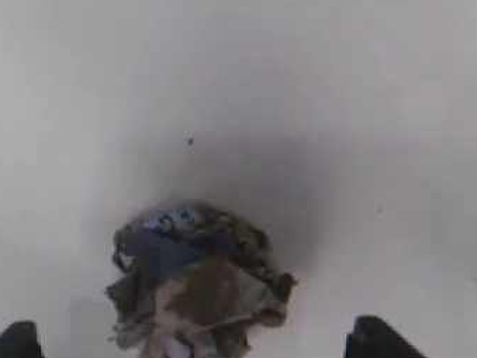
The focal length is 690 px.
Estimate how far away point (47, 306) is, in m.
0.145
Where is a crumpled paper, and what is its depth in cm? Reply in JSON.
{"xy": [194, 307], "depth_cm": 12.3}
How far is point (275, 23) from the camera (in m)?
0.134
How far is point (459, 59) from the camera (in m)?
0.136
